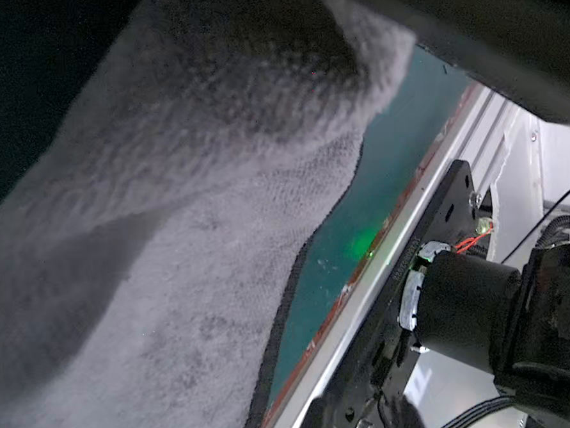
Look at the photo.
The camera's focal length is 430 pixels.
1. Looking at this photo, what's the depth of the spot at <329, 305>? Give it in centimetres.
Around 23.1 cm.
2. So how far away from us is the spot at <416, 396> in this picture? Give it in centimetres.
Its depth is about 31.3 cm.
3. Can you measure the spot at <523, 284> to the spot at <462, 270>? Give it in centimetres.
Around 3.6 cm, point to point.
4. How far off is the spot at <424, 411> from whoever took this picture? Give it in centimetres.
That's 32.9 cm.
